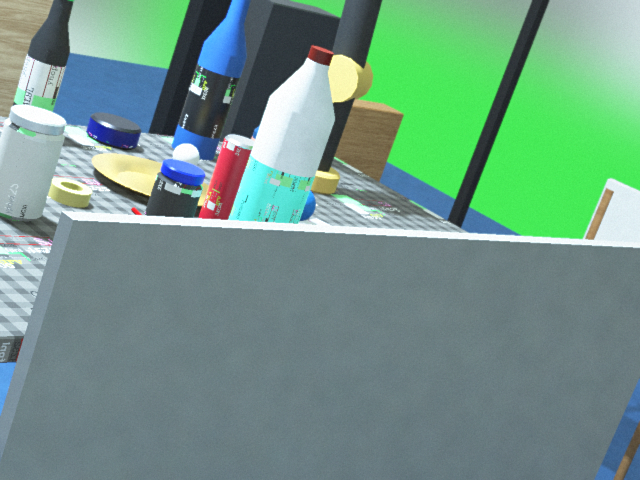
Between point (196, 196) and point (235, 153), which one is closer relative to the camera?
point (196, 196)

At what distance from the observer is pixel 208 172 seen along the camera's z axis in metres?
2.148

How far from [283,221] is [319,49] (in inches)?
8.76

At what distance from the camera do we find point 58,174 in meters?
1.852

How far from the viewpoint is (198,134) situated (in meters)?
2.195

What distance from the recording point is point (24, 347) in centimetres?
122.8

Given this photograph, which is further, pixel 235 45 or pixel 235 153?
pixel 235 45

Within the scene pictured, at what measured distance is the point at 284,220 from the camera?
5.465ft

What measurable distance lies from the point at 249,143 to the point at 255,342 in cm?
46.7

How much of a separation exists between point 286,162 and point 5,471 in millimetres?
562

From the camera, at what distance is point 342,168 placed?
8.276 feet

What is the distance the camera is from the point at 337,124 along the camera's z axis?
224.9 centimetres

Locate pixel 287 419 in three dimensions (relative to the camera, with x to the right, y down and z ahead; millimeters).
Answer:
(-38, 211, 1534)

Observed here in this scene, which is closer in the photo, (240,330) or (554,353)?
(240,330)

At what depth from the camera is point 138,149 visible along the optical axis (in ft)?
7.003

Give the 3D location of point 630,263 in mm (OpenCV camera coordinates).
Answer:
(465, 35, 1951)

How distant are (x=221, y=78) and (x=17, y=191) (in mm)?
649
